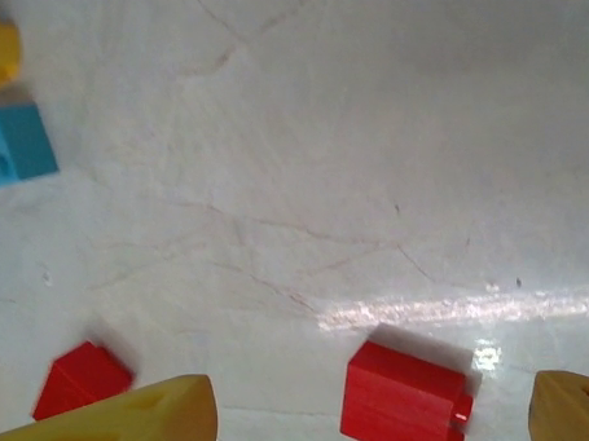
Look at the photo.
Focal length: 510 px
To crop the small blue brick at (4, 146) out of this picture while leaving the red lego at (408, 408) in, which edge, right or left, should the crop come from?
Answer: Left.
Which side of the frame, left or right, would you cut away to lose the red lego at (408, 408) while keeping the small blue brick at (4, 146)?
Answer: Right.
